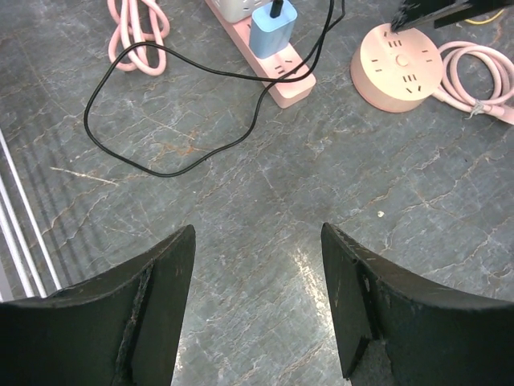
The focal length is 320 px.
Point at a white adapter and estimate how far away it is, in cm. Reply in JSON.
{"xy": [234, 11], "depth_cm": 31.8}
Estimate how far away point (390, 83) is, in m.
0.345
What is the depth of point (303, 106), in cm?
35.7
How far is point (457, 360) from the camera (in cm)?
5.2
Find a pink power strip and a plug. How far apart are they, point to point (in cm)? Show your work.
Pink power strip: pixel (286, 94), depth ≈ 32.7 cm
Plug: pixel (274, 19), depth ≈ 29.6 cm
Offset in the image plane ≈ 6.3 cm
Depth offset = 32.7 - 29.6 = 3.1 cm
Total distance = √(offset in the image plane² + depth offset²) = √(6.3² + 3.1²) = 7.0 cm
